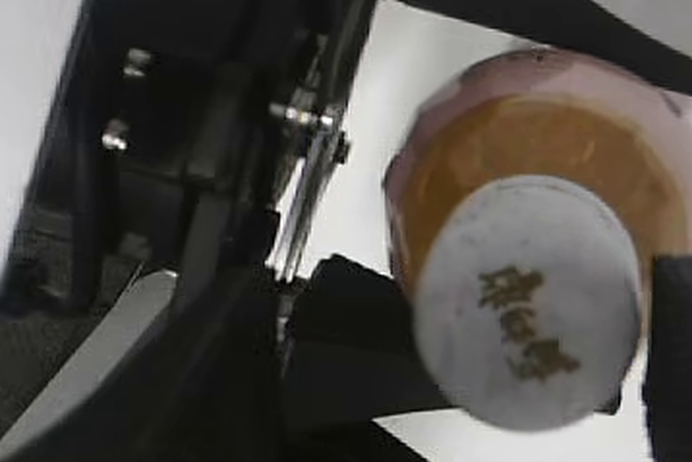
Q1. Check this for me: is the white cap seen at (x=528, y=294) wider than 0.01 m? Yes or no?
A1. yes

Q2. Which horizontal direction should the bottle be moved so that it is in the centre of the image, not off to one side?
A2. left

